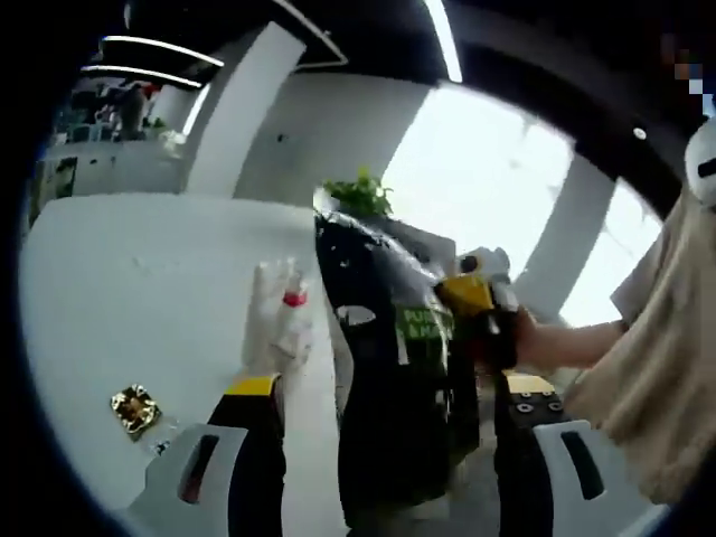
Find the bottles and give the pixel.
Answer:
(280, 329)

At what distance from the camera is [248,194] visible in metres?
2.77

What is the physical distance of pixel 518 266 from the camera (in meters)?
2.14

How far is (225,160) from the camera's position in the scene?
203.7 centimetres

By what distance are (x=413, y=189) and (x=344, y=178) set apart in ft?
2.68

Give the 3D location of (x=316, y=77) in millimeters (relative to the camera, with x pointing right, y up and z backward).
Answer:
(-887, 2684, -2296)

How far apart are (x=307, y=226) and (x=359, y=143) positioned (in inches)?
72.73

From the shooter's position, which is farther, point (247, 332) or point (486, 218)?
point (486, 218)

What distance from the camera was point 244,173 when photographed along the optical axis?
8.688 feet

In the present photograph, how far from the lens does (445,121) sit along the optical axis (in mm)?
2165

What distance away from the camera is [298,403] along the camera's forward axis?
11.27 inches

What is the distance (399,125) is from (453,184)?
0.92 m

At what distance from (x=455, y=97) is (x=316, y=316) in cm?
281.2

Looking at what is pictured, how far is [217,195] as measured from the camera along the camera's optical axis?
2.22 meters

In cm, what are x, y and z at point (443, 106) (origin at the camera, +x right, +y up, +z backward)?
(70.7, 191.3, -213.2)

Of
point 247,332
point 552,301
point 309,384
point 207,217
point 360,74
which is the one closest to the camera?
point 247,332

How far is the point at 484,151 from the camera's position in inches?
82.54

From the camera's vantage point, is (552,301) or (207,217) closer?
(207,217)
